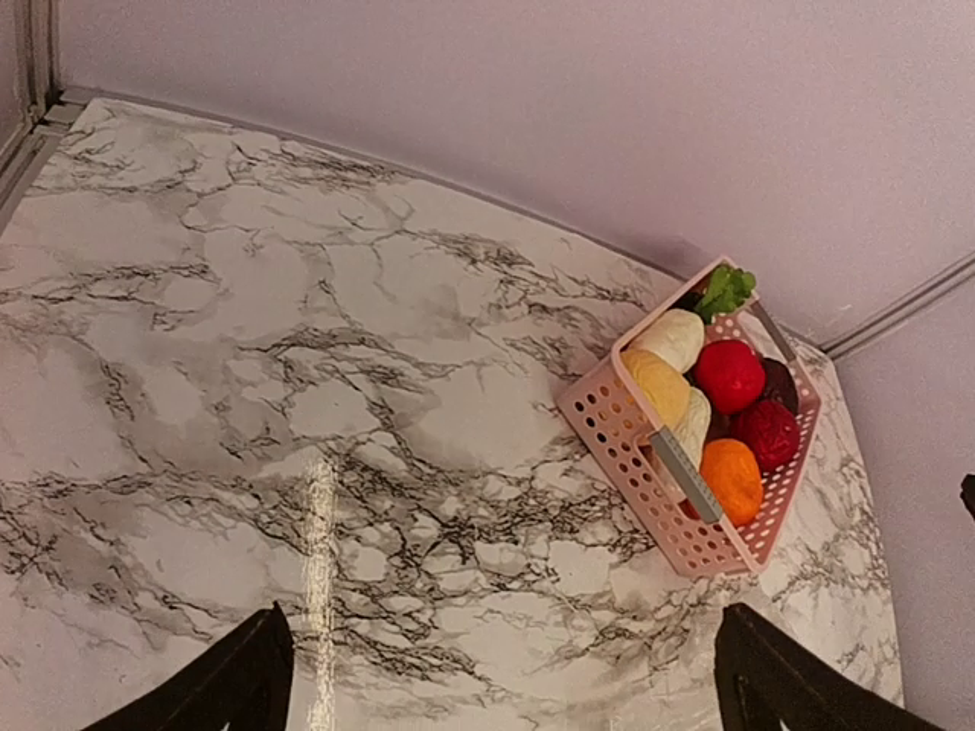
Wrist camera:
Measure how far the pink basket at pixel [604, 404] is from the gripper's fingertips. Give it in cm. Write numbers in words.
twenty-nine centimetres

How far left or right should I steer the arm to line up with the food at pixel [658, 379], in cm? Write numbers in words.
right twelve centimetres

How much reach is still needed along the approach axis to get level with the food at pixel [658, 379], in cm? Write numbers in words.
twenty-seven centimetres

